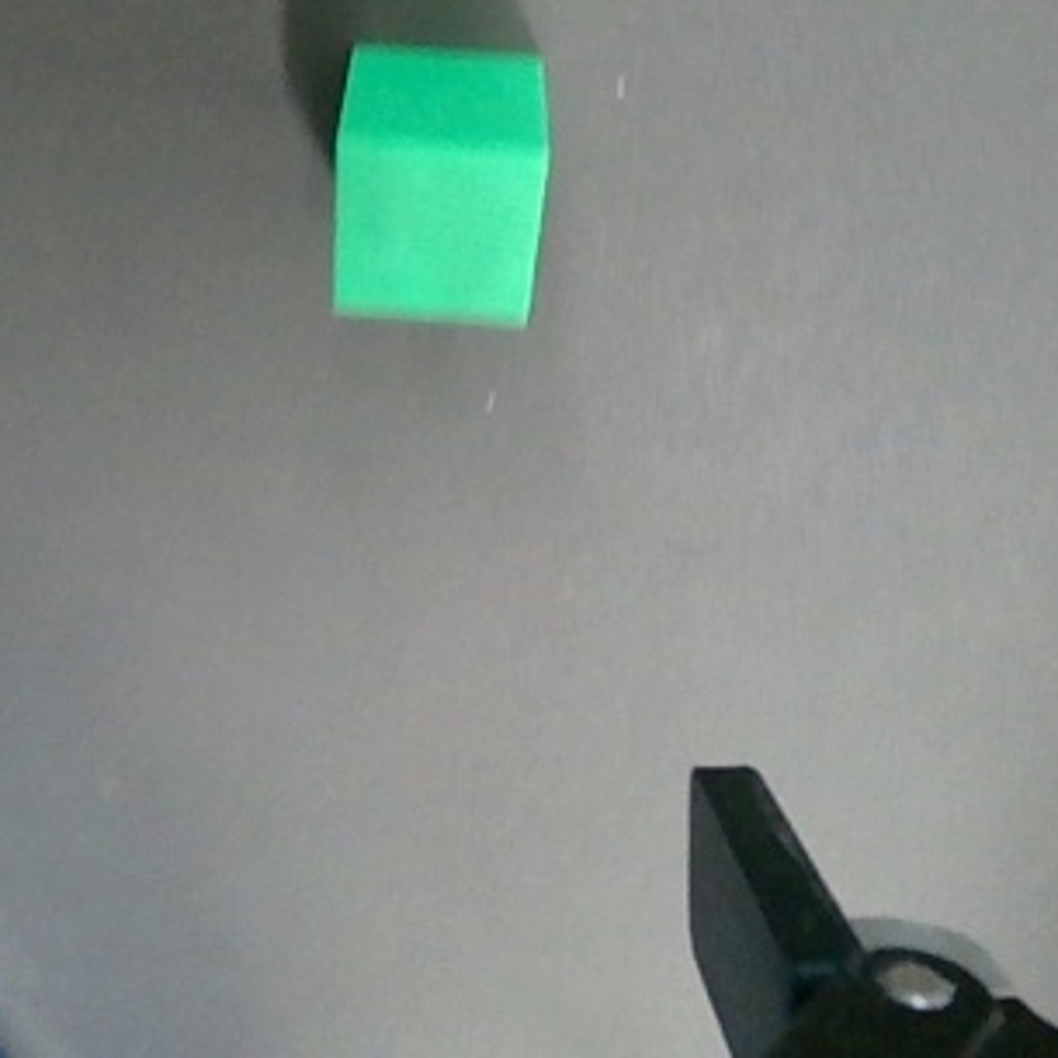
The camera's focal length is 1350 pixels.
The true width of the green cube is three centimetres.
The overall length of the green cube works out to five centimetres.
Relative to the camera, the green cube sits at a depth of twenty-three centimetres.
